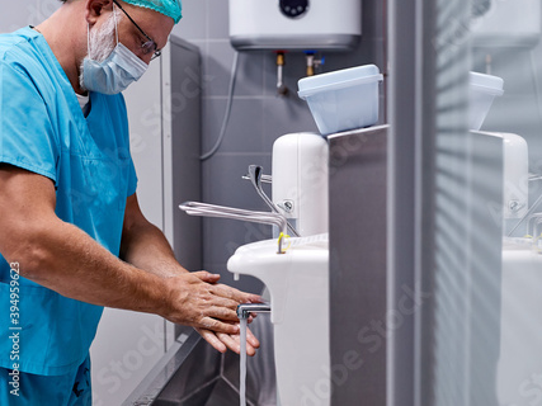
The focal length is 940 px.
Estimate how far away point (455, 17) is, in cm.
91.5
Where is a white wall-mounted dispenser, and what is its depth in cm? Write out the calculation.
Position in the image: (302, 180)
Edges: (296, 133), (309, 235)
Apparent size = √((309 - 296)² + (235 - 133)²) = 103 px
True size ≈ 18.0 cm
Distance = focal length · true size / apparent size = 940 · 18.0 / 103 = 164.3 cm
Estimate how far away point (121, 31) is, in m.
1.781
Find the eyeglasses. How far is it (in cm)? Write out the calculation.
Position in the image: (149, 42)
Edges: (116, 0), (156, 56)
Apparent size = √((156 - 116)² + (56 - 0)²) = 69 px
True size ≈ 13.6 cm
Distance = focal length · true size / apparent size = 940 · 13.6 / 69 = 185.3 cm
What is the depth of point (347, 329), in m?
1.274
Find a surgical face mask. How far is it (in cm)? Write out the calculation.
Position in the image: (111, 65)
Edges: (108, 94), (114, 9)
Apparent size = √((114 - 108)² + (94 - 9)²) = 85 px
True size ≈ 16.2 cm
Distance = focal length · true size / apparent size = 940 · 16.2 / 85 = 179.2 cm
